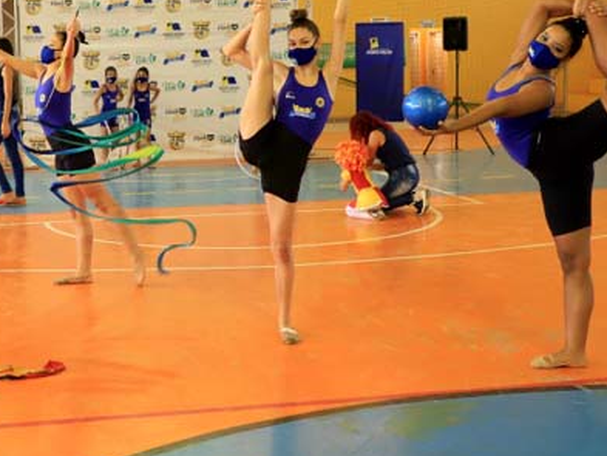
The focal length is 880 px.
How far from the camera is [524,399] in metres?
4.99

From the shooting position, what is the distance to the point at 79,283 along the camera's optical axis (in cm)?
727

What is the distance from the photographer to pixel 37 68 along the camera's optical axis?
7217 mm

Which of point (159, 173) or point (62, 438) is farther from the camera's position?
point (159, 173)

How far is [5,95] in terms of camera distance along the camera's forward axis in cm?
1053

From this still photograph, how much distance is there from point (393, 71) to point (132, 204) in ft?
27.6

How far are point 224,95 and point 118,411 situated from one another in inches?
491

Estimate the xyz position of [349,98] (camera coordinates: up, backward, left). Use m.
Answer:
(3.51, -23.91, -1.21)

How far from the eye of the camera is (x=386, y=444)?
434 cm

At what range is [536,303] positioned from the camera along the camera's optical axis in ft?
22.7

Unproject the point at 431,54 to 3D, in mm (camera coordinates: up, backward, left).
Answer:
(5019, -25850, -3641)

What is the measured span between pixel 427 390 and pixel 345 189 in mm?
7653

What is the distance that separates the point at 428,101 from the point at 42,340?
290 cm

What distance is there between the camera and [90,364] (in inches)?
209

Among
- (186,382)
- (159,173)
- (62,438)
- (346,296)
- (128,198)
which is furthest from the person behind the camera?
(159,173)

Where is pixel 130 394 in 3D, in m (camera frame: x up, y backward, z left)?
(-0.90, -4.84, 0.95)

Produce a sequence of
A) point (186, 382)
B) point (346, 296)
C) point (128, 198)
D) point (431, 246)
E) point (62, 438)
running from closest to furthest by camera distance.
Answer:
point (62, 438)
point (186, 382)
point (346, 296)
point (431, 246)
point (128, 198)

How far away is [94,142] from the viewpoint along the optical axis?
647cm

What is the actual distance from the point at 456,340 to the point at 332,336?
78 centimetres

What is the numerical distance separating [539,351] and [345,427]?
5.87ft

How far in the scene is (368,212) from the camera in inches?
413

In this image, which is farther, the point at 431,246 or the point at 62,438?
the point at 431,246

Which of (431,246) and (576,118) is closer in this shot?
(576,118)
